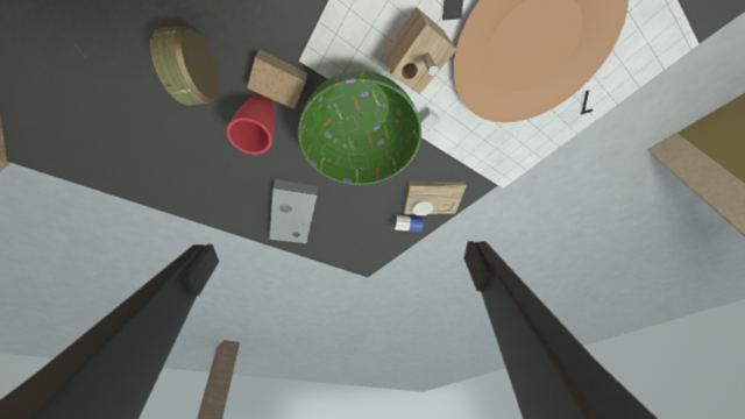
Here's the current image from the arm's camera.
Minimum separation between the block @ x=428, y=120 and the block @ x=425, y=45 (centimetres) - 6.2 cm
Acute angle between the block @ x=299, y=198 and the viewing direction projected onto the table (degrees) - 20 deg
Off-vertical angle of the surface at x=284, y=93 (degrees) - 90 deg
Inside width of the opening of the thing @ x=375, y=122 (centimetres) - 16.2 cm
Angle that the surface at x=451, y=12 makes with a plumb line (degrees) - 90 deg
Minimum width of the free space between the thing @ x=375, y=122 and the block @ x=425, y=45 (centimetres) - 0.6 cm
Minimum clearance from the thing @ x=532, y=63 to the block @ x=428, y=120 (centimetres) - 4.1 cm
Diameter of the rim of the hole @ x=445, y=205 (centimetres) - 3.8 cm
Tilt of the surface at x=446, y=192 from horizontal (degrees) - 1 deg
